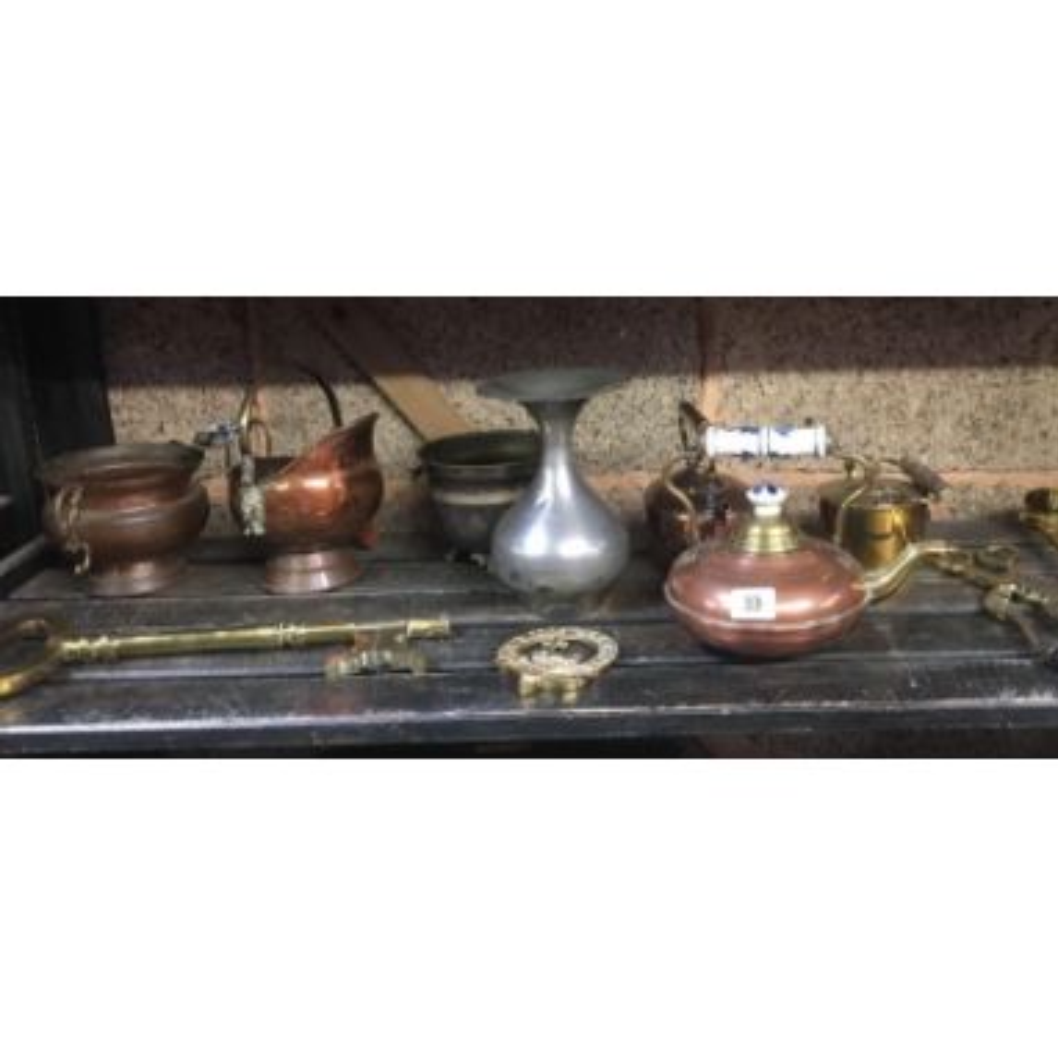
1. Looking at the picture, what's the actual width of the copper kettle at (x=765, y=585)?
Best guess: 0.7 feet.
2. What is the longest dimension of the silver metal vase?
Roughly 0.9 feet at its longest.
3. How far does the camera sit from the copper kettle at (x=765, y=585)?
5.7 feet.
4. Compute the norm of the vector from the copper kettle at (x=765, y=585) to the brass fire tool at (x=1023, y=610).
The distance is about 1.0 feet.
